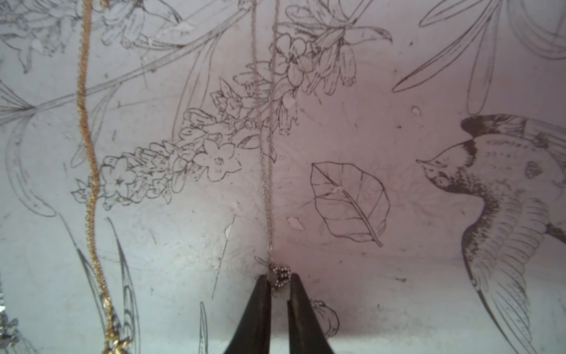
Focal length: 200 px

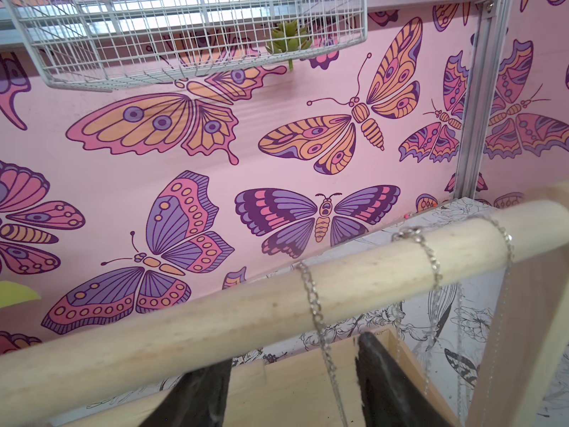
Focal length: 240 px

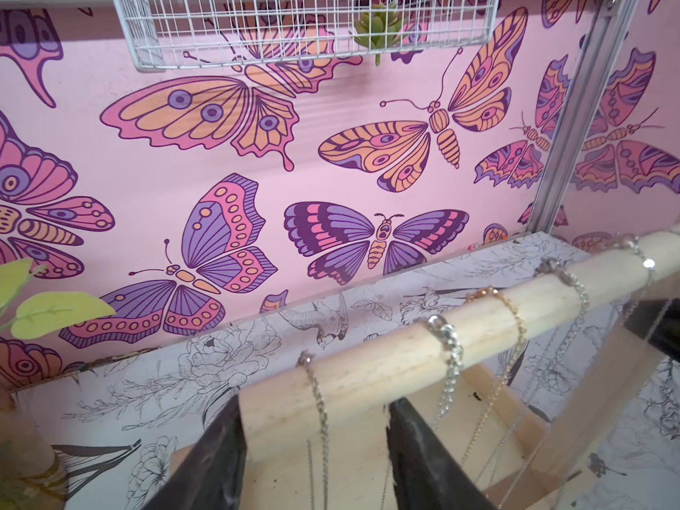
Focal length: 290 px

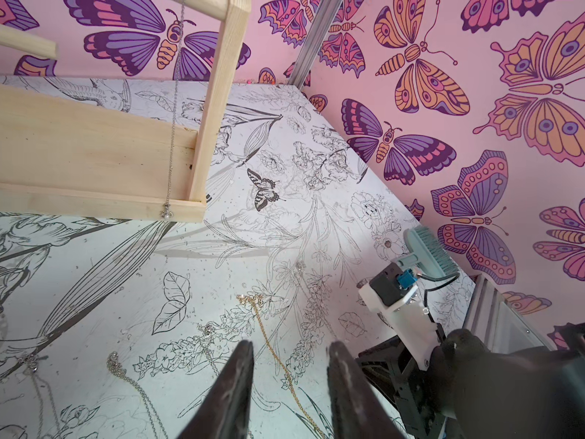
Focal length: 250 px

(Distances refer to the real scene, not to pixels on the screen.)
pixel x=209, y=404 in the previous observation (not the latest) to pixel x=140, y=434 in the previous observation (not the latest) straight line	7.3 centimeters
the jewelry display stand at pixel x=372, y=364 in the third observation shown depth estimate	8.5 centimeters
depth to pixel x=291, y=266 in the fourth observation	37.6 centimeters
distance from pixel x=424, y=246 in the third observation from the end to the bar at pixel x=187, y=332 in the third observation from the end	7.6 centimeters
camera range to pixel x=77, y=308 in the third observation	16.0 centimeters
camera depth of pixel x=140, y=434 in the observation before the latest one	30.4 centimeters
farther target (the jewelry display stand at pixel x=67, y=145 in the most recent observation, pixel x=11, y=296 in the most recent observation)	The jewelry display stand at pixel x=67, y=145 in the most recent observation
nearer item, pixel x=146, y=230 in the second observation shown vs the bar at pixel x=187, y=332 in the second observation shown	The bar at pixel x=187, y=332 in the second observation shown
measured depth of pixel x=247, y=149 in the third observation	36.6 centimeters
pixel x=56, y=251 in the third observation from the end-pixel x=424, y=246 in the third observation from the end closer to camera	Pixel x=424, y=246 in the third observation from the end
